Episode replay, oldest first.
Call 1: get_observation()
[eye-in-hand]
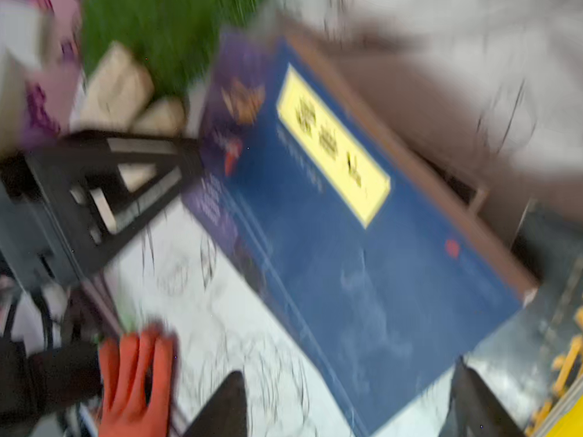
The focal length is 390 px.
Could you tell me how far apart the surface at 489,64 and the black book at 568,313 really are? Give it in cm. The estimated distance from the black book at 568,313 to the surface at 489,64 is 12.8 centimeters.
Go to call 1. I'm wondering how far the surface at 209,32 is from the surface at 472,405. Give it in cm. Between the surface at 472,405 and the surface at 209,32, the distance is 33.0 centimeters.
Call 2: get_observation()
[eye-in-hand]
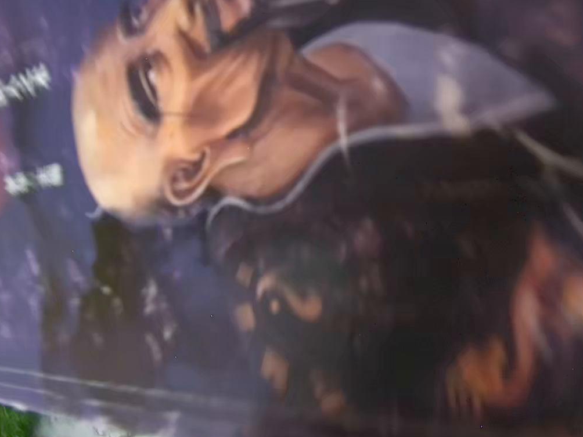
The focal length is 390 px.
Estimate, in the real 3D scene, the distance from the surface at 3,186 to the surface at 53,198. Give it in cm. Measured point to point, the surface at 3,186 and the surface at 53,198 are 1.7 centimeters apart.
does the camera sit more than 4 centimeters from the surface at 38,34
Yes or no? yes
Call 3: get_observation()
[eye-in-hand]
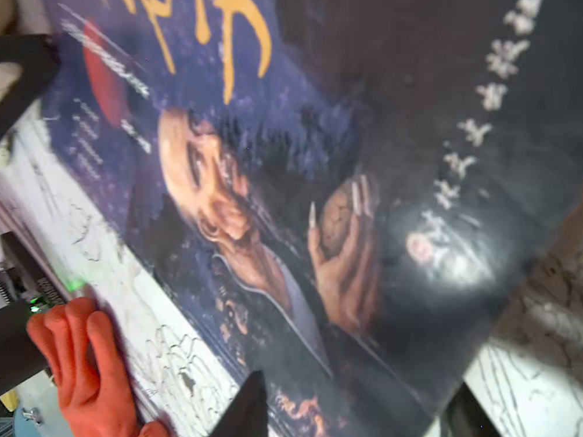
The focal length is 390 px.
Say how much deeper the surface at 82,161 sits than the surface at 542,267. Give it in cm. The distance from the camera to the surface at 82,161 exceeds that to the surface at 542,267 by 12.0 centimeters.
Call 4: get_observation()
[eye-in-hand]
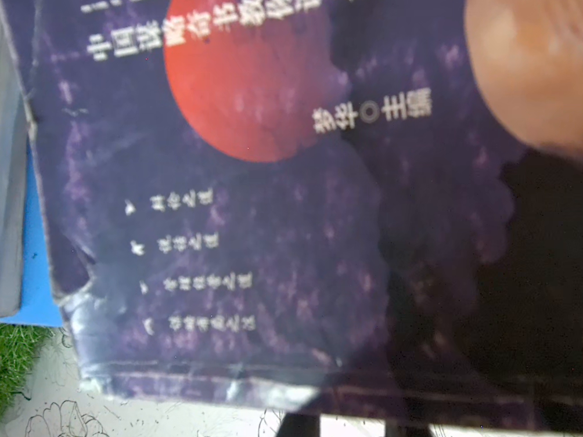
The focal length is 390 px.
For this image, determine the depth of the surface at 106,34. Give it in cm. The camera depth at the surface at 106,34 is 8.4 centimeters.
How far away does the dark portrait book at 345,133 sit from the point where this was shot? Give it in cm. Looking through the camera, the dark portrait book at 345,133 is about 6.9 centimeters away.
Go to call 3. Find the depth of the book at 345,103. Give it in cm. The book at 345,103 lies at roughly 7.1 centimeters from the camera.
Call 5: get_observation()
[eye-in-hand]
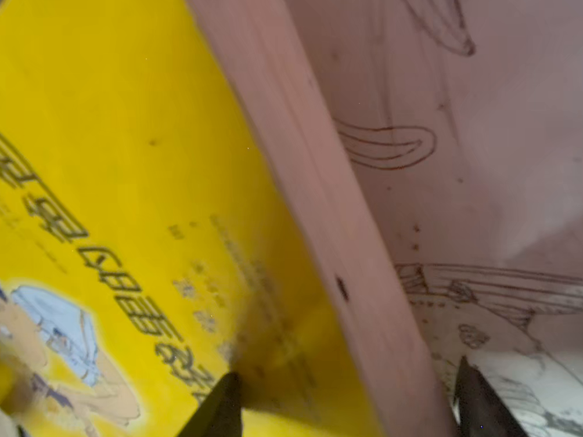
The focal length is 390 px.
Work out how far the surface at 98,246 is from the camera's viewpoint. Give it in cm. The surface at 98,246 appears at a camera distance of 9.7 centimeters.
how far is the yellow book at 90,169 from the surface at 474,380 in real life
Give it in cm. From the surface at 474,380 to the yellow book at 90,169 it is 9.0 centimeters.
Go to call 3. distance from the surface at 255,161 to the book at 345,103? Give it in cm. In the real scene, the surface at 255,161 and the book at 345,103 are separated by 3.6 centimeters, point to point.
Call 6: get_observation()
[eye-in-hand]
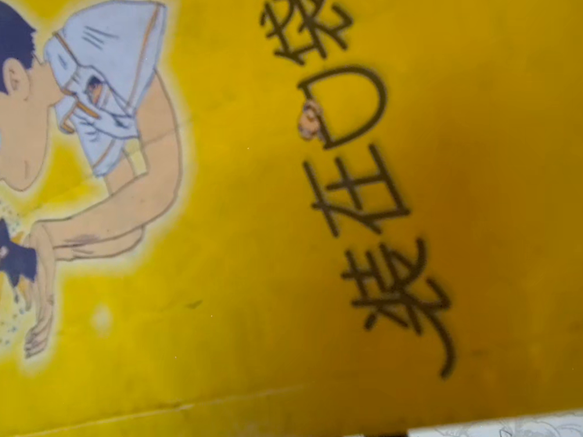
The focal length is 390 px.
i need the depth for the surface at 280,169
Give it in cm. From the lens, the surface at 280,169 is about 7.4 centimeters away.
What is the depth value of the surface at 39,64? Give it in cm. The surface at 39,64 lies at roughly 10.7 centimeters from the camera.
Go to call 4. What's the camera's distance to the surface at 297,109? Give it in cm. The picture puts the surface at 297,109 at a depth of 7.1 centimeters.
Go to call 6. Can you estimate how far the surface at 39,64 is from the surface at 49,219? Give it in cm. Going straight from the surface at 49,219 to the surface at 39,64 covers 3.7 centimeters.
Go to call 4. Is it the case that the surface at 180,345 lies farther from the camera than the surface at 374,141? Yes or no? yes
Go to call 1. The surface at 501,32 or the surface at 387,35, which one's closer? Looking at the surface at 387,35 and the surface at 501,32, what sits nearer the lens is the surface at 501,32.
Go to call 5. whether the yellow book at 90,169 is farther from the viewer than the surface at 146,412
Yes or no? no
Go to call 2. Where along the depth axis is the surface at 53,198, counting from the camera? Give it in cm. The camera is separated from the surface at 53,198 by 9.5 centimeters.
